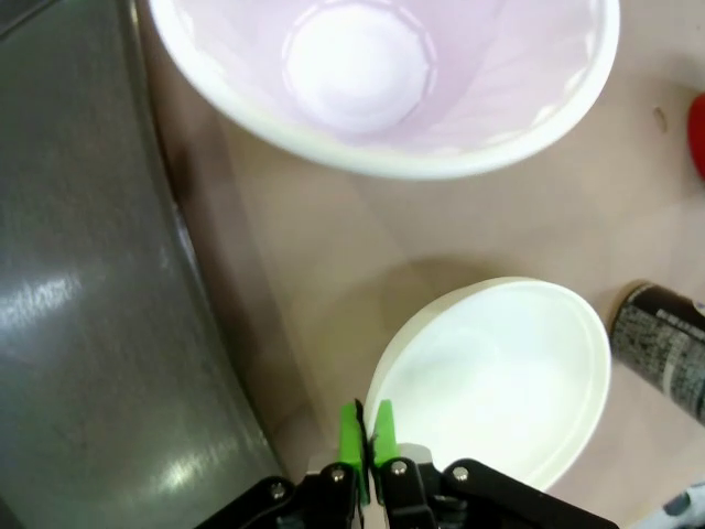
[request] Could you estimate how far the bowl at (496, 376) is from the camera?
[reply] 16.2 centimeters
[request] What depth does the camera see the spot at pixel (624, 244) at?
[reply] 20.7 centimeters
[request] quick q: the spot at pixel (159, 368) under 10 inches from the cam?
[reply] yes
